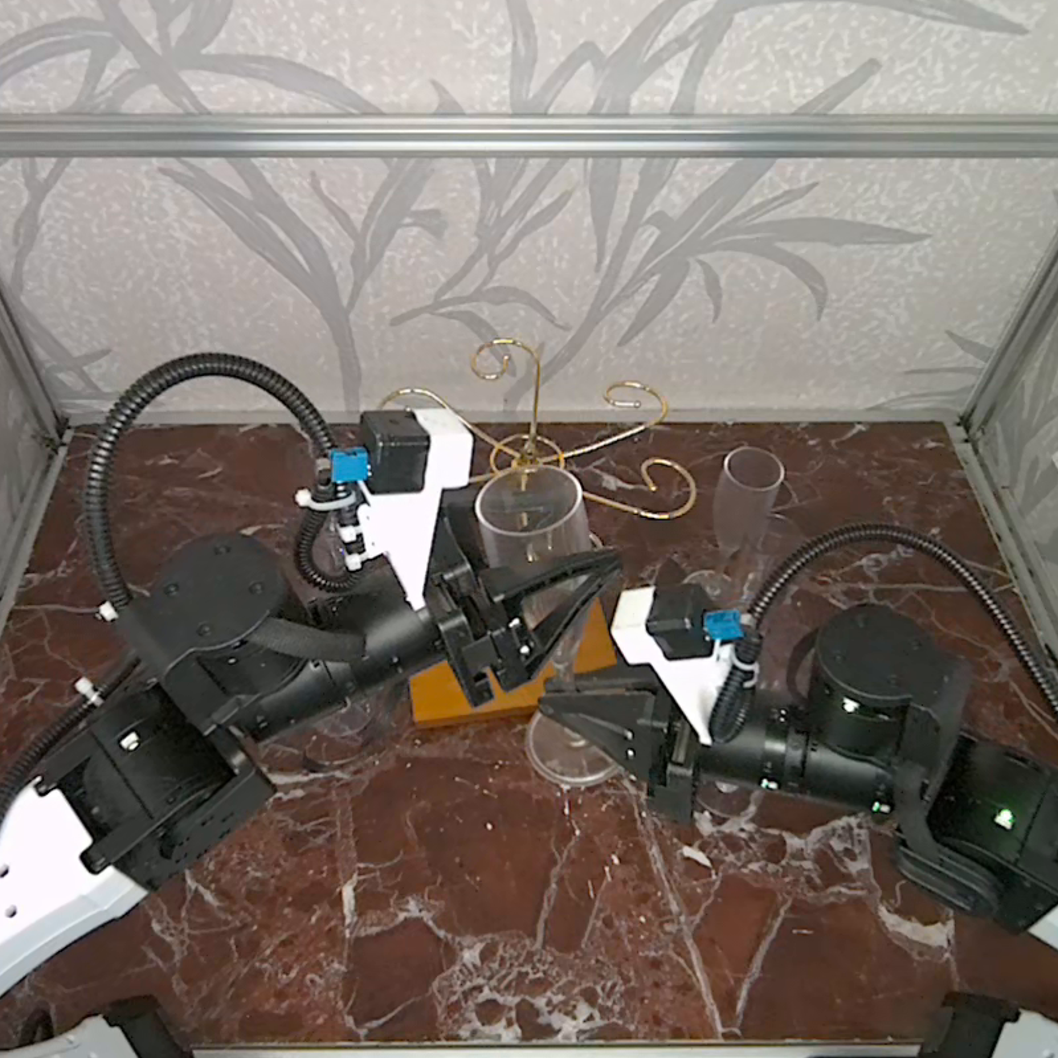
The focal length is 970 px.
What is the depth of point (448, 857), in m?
0.889
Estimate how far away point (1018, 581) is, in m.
1.107
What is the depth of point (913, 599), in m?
1.065
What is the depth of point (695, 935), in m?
0.841
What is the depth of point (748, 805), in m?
0.921
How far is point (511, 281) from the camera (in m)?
1.126
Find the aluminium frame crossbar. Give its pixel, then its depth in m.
(1004, 134), 0.955 m
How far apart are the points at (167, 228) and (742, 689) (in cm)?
83.5
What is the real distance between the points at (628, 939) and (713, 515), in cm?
39.5
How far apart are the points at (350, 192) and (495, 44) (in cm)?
21.8
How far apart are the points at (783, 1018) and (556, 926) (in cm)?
19.6
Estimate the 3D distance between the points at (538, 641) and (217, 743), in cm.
16.2
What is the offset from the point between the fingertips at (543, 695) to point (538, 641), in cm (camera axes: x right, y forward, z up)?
-1.1, -11.2, 4.9
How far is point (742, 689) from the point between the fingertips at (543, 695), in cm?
13.6
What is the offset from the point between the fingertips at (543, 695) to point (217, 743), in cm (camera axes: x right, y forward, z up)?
-16.2, -15.4, 0.8
